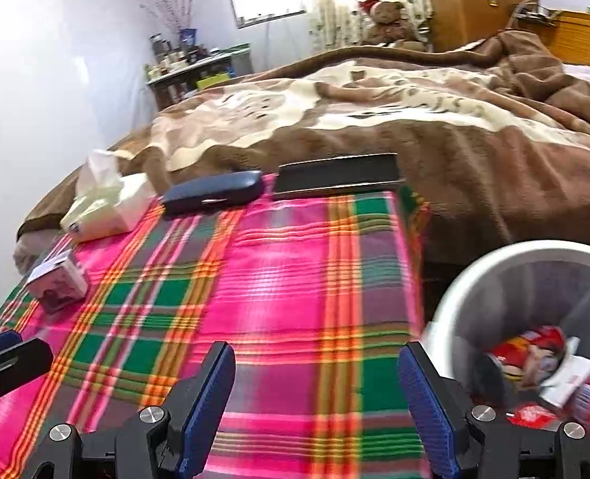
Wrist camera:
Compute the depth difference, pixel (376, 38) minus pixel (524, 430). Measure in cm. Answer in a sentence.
Pixel (376, 38) is 203.3 cm farther back.

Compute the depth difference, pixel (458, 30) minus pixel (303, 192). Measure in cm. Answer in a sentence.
Pixel (458, 30) is 110.9 cm farther back.

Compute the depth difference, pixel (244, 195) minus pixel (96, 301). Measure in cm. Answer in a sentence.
Pixel (244, 195) is 7.9 cm farther back.

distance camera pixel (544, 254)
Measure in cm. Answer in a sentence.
I'd say 22.7 cm.

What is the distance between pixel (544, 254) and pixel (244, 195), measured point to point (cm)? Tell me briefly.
32.9 cm or so.

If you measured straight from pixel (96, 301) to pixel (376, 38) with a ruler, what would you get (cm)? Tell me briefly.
approx 250.8 cm

